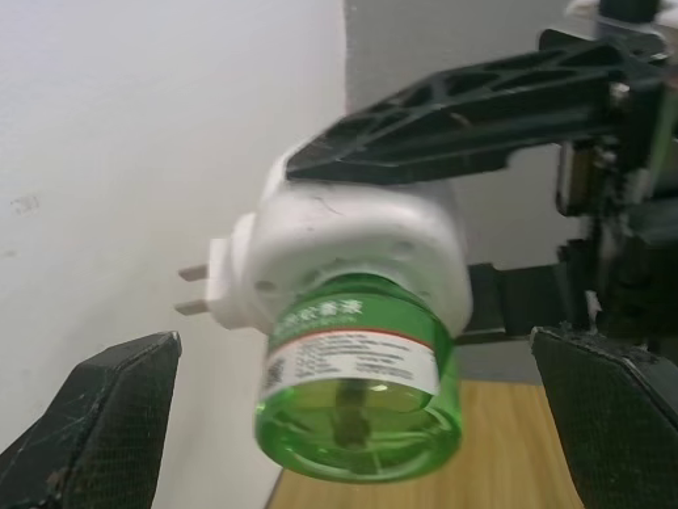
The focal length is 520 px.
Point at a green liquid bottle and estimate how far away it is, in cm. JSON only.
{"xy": [350, 381], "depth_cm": 9.6}
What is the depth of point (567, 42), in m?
0.14
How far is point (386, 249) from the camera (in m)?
0.11
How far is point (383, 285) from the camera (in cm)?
11.2
